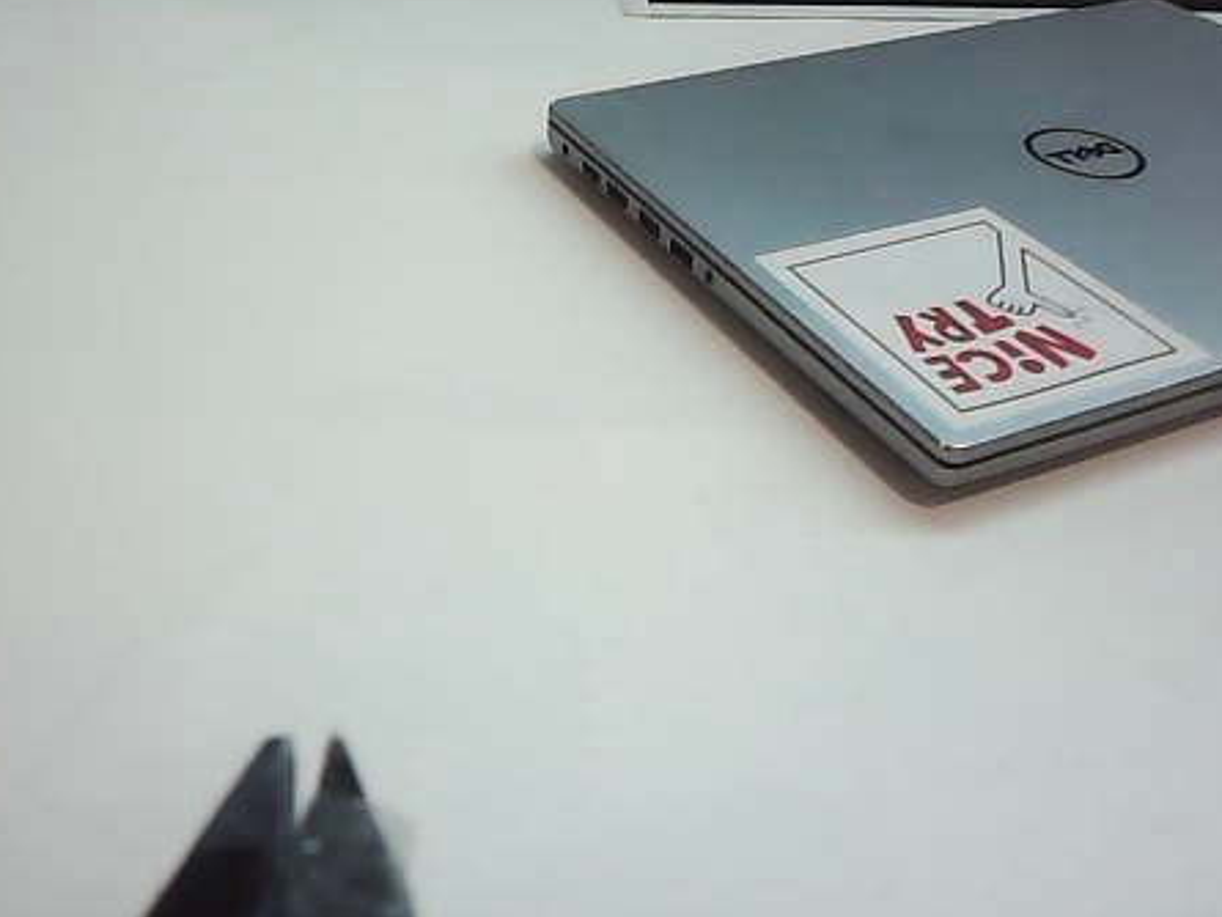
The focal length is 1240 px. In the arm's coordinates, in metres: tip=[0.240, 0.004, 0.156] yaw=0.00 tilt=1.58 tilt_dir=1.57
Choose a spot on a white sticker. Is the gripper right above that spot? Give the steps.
White sticker: at (957, 306)
Spot straight below the gripper: below the picture
Offset right in the picture ≈ 0.162 m
Offset up in the picture ≈ 0.255 m
Picture right, in the arm's axes = (cos(yaw), sin(yaw)) = (cos(0.00), sin(0.00)) = (1.000, 0.000)
Picture up, in the arm's axes = (-sin(yaw), cos(yaw)) = (0.000, 1.000)
Move = offset right * picture right + offset up * picture up = 0.162 * (1.000, 0.000) + 0.255 * (0.000, 1.000) = (0.162, 0.255) m
Target = tip + move = (0.240, 0.004) + (0.162, 0.255) = (0.402, 0.259) m
Length of the move = sqrt(0.162^2 + 0.255^2) = 0.302 m
Lined up (within 0.02 m)? 0.302 >= 0.02, so no
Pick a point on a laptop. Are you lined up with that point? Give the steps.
Laptop: at (1003, 231)
Spot straight below the gripper: below the picture
Offset right in the picture ≈ 0.192 m
Offset up in the picture ≈ 0.299 m
Picture right, in the arm's axes = (cos(yaw), sin(yaw)) = (cos(0.00), sin(0.00)) = (1.000, 0.000)
Picture up, in the arm's axes = (-sin(yaw), cos(yaw)) = (0.000, 1.000)
Move = offset right * picture right + offset up * picture up = 0.192 * (1.000, 0.000) + 0.299 * (0.000, 1.000) = (0.192, 0.299) m
Target = tip + move = (0.240, 0.004) + (0.192, 0.299) = (0.432, 0.303) m
Length of the move = sqrt(0.192^2 + 0.299^2) = 0.355 m
Lined up (within 0.02 m)? 0.355 >= 0.02, so no
